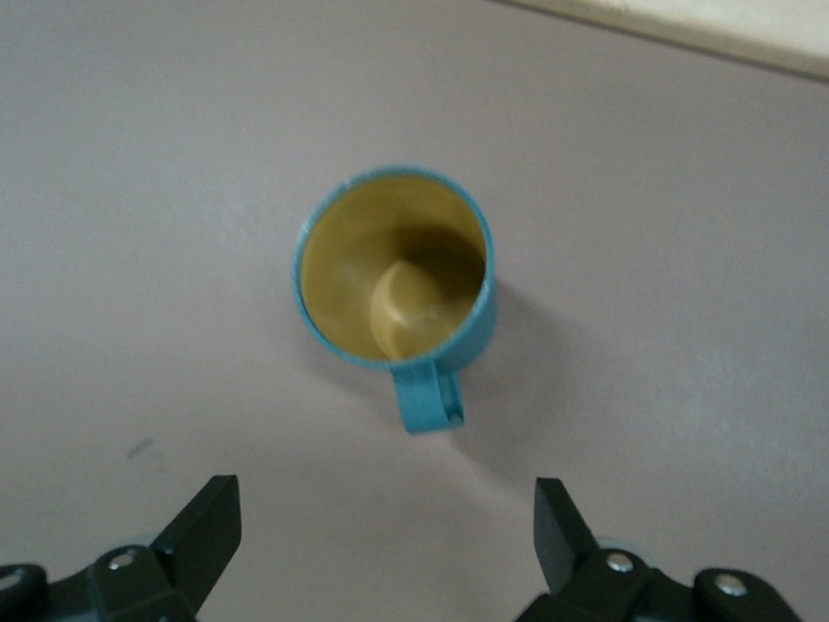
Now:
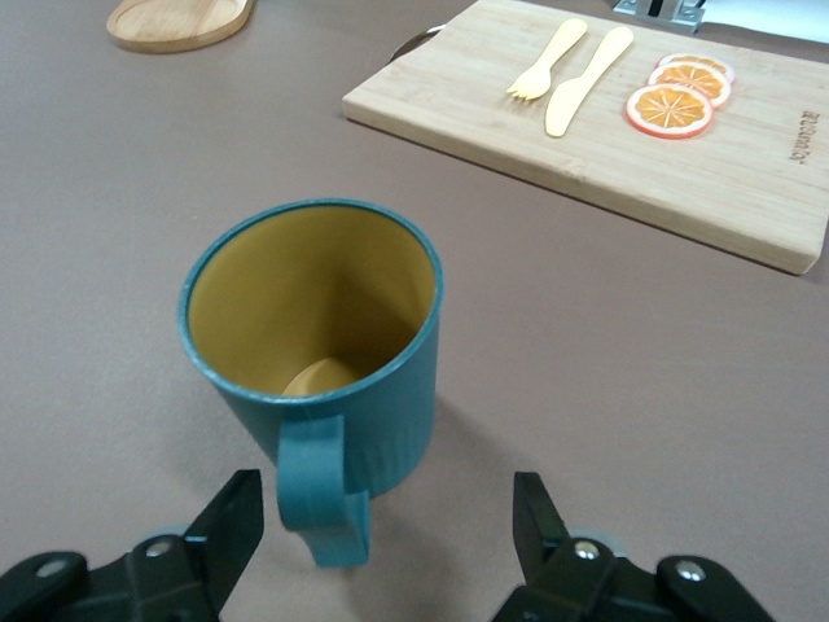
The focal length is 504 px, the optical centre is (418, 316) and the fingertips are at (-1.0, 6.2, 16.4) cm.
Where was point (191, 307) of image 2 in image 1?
[301, 290]
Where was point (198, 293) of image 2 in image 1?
[303, 279]
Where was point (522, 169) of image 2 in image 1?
[558, 2]
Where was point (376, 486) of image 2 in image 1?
[459, 366]
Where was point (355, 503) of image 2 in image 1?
[447, 386]
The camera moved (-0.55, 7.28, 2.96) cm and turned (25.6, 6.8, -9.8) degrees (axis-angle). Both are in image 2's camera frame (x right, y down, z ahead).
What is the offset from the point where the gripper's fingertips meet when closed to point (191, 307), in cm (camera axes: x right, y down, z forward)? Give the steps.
Match in image 1: (301, 290)
Lens distortion: small
Corrected for the turn = (301, 290) rotated by (-25.6, -6.8, 9.8) degrees = (210, 500)
Disparity in y = 500 - 307 = 193 px
Pixels from centre = 500 - 316 = 184 px
Depth = (focal length × move down - pixels from centre × move ahead) / disparity = (504 × 7.28 - 184 × 2.96) / 193 = (3669.12 - 544.64) / 193 = 3124.48 / 193 = 16.2 cm
Right of the camera = (x - centre x) × depth / focal length = (191 - 418) × 16.2 / 504 = -7.3 cm
Down from the camera = (y - centre y) × depth / focal length = (307 - 316) × 16.2 / 504 = -0.3 cm
Offset = (right, down, depth) - fingertips = (-7.3, -0.3, 16.2) - (-1.0, 6.2, 16.4) = (-6.3, -6.5, -0.2) cm
Between the fingers? no
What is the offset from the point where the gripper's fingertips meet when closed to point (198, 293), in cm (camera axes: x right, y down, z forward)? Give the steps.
Match in image 1: (303, 279)
Lens distortion: small
Corrected for the turn = (303, 279) rotated by (-25.6, -6.8, 9.8) degrees = (216, 488)
Disparity in y = 488 - 293 = 195 px
Pixels from centre = 488 - 316 = 172 px
Depth = (focal length × move down - pixels from centre × move ahead) / disparity = (504 × 7.28 - 172 × 2.96) / 195 = (3669.12 - 509.12) / 195 = 3160 / 195 = 16.2 cm
Right of the camera = (x - centre x) × depth / focal length = (198 - 418) × 16.2 / 504 = -7.1 cm
Down from the camera = (y - centre y) × depth / focal length = (293 - 316) × 16.2 / 504 = -0.7 cm
Offset = (right, down, depth) - fingertips = (-7.1, -0.7, 16.2) - (-1.0, 6.2, 16.4) = (-6.1, -6.9, -0.2) cm
Between the fingers? no
